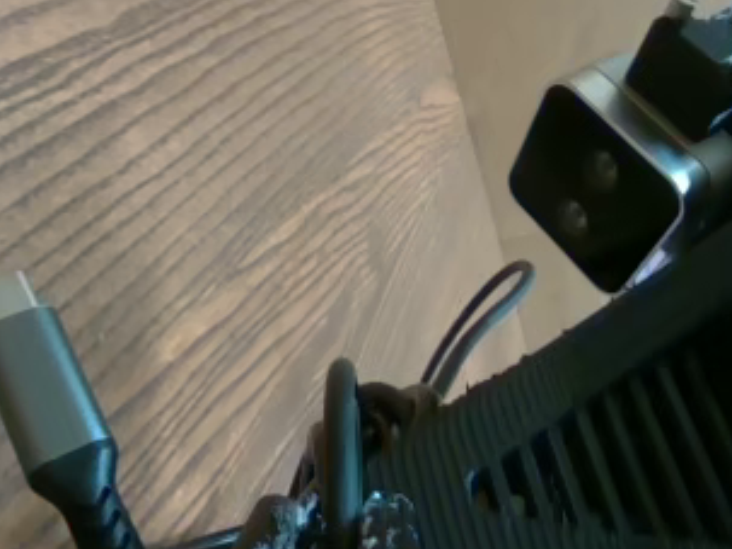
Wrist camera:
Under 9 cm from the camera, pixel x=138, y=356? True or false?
false
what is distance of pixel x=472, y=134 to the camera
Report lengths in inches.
around 38.5 in
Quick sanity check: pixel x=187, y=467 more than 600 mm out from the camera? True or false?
false
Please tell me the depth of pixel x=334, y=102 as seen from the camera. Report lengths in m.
around 0.472 m
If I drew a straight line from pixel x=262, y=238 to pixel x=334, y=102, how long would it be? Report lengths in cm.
around 16.5 cm
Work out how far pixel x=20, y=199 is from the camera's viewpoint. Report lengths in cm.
around 19.9 cm
